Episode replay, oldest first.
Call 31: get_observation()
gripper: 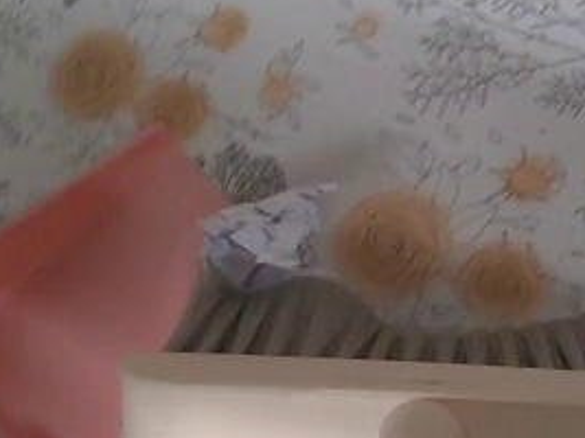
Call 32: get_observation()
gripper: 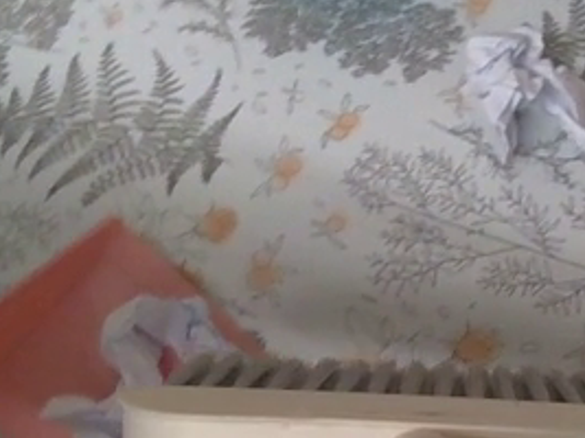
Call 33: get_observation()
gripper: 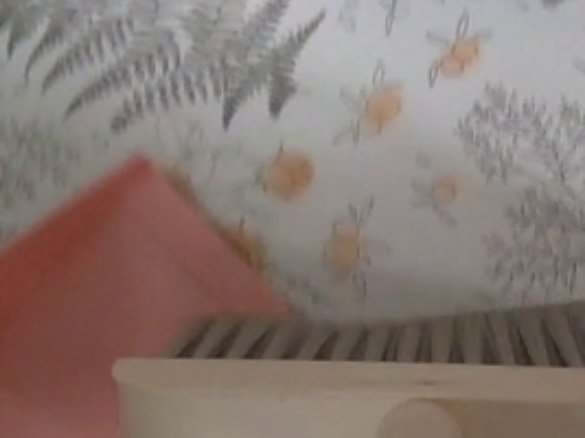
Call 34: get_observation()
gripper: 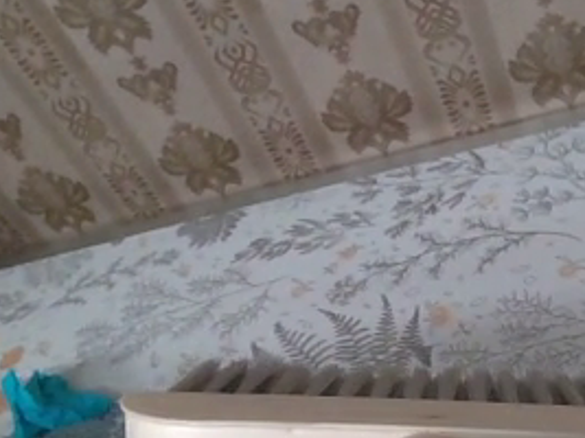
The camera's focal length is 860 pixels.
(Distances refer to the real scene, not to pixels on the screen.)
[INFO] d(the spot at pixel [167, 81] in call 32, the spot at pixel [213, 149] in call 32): 2.2 inches.
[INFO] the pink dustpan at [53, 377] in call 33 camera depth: 12.1 inches.
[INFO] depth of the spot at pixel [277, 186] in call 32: 16.5 inches.
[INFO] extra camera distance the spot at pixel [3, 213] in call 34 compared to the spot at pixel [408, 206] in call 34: 7.6 inches.
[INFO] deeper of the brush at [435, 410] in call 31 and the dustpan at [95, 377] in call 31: The dustpan.
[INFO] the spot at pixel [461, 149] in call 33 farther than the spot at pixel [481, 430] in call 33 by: 4.7 inches.
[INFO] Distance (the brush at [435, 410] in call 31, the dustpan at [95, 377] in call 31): 6.5 inches.
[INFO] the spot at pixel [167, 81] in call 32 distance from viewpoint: 18.7 inches.
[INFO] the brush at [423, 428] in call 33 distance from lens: 7.0 inches.
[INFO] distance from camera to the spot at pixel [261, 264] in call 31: 11.0 inches.
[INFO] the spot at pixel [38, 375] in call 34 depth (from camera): 21.8 inches.
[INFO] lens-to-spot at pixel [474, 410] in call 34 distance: 7.8 inches.
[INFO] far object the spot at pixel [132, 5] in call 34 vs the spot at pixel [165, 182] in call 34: The spot at pixel [165, 182] in call 34.
